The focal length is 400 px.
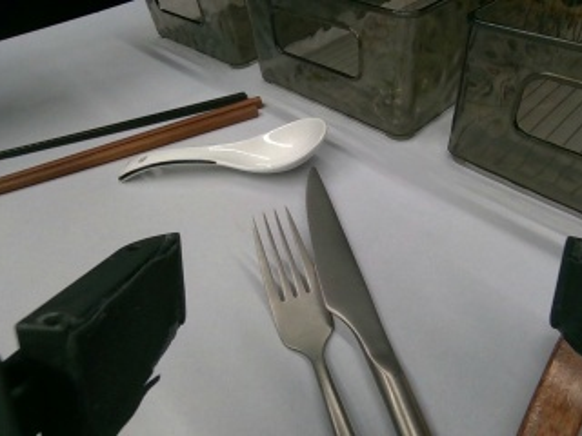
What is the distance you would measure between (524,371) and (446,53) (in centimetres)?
17.5

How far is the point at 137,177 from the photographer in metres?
0.26

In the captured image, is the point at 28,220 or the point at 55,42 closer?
the point at 28,220

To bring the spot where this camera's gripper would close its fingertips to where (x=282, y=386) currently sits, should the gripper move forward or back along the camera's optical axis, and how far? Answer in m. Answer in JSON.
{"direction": "forward", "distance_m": 0.037}

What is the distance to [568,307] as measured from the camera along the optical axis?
79mm

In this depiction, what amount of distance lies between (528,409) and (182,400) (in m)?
0.12

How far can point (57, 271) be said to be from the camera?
0.695 feet

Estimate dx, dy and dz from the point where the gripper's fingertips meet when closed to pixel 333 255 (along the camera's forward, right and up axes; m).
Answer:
(0.073, 0.001, -0.011)

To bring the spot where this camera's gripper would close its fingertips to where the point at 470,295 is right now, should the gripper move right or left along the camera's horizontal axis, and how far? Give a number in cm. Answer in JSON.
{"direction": "right", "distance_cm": 5.7}

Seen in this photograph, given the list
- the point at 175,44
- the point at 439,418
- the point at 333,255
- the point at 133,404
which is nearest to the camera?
the point at 133,404

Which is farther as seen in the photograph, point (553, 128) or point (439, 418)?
point (553, 128)

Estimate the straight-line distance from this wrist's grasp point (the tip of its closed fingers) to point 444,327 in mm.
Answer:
70

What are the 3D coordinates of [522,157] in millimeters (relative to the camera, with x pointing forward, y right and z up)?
(186, 115, 30)

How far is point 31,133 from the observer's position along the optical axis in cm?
32.2

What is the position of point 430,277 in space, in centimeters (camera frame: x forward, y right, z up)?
(17.0, 6.2, -2.6)

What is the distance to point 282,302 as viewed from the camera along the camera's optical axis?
0.17 metres

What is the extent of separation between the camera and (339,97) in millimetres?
262

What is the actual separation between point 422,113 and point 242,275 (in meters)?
0.15

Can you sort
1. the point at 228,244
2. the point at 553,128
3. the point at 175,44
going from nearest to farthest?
the point at 228,244
the point at 553,128
the point at 175,44

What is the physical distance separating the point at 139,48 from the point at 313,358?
0.39 m

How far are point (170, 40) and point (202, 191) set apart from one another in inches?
10.20

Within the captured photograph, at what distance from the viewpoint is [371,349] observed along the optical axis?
14.9 centimetres

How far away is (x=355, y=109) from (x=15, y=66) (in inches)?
14.73

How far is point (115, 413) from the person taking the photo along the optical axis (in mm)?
65

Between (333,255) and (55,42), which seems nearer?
(333,255)

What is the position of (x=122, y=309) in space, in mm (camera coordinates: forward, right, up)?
(66, -27, -15)

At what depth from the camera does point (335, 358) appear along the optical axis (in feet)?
0.50
